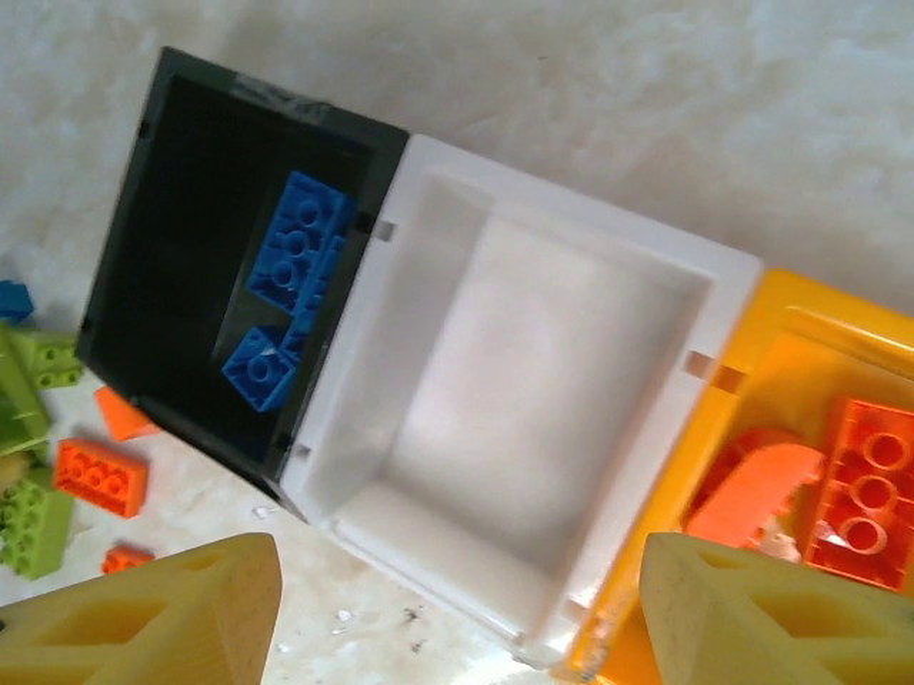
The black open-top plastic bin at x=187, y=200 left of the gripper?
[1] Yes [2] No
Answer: 1
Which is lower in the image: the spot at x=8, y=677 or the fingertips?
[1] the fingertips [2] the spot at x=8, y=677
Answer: 2
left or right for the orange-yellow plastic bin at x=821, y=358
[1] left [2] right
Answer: 2
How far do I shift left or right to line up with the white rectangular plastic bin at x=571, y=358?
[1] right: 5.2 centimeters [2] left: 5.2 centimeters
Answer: 1
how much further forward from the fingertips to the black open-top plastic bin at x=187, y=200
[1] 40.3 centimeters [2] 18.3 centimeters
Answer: 2
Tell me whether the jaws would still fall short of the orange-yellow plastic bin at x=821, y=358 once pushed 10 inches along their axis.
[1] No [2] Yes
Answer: 1
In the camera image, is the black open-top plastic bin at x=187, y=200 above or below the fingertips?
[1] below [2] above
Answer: 2
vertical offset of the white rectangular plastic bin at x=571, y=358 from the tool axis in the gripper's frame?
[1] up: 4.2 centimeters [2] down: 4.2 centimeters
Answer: 2
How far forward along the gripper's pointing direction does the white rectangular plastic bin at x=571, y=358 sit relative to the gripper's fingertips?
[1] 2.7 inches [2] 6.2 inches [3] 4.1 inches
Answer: 2
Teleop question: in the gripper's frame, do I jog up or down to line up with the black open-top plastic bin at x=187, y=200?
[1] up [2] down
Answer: 1
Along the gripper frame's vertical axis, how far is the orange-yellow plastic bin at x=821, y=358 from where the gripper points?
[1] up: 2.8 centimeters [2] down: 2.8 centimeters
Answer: 2
